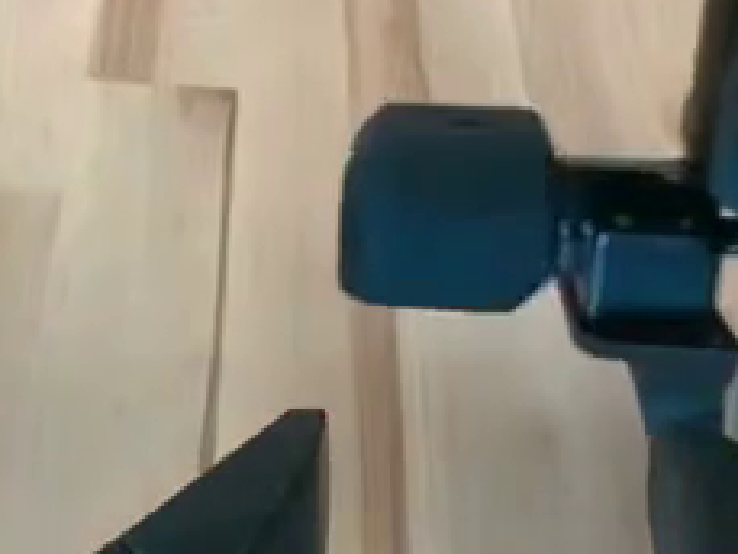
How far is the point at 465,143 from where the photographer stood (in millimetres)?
207

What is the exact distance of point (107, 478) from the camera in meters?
0.240

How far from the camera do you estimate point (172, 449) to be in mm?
247

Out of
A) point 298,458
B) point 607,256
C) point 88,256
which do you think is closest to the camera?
point 298,458

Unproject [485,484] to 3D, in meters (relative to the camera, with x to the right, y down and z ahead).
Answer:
(0.028, 0.050, 0.253)

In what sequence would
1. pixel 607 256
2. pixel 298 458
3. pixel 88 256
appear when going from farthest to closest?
pixel 88 256 → pixel 607 256 → pixel 298 458

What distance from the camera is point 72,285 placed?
0.270 meters

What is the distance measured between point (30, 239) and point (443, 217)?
0.128 m

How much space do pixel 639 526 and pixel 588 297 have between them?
73 millimetres

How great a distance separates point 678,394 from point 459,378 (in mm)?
64

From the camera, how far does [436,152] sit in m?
0.205

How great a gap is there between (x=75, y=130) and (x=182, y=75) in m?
0.038

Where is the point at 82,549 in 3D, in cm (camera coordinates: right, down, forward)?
(-6.3, 6.0, 23.0)

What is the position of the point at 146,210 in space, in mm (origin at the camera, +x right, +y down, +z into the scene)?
(-60, -18, 287)

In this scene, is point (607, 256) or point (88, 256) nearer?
point (607, 256)

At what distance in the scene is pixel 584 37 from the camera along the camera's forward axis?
13.89 inches

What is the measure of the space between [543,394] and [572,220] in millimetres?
77

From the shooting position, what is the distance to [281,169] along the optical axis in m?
0.301

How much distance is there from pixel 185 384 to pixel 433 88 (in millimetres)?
129

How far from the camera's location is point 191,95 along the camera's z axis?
31.4 centimetres

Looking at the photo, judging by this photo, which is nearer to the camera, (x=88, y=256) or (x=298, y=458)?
(x=298, y=458)

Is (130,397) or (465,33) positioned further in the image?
(465,33)

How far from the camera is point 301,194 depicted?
29.7cm
